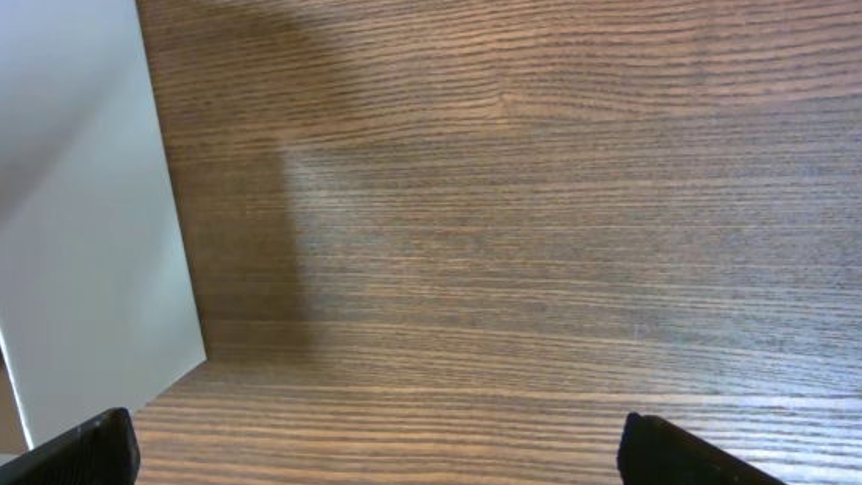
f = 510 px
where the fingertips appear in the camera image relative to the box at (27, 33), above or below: below
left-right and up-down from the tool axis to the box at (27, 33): left 12.8 cm, up 6.7 cm
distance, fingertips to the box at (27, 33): 18.7 cm
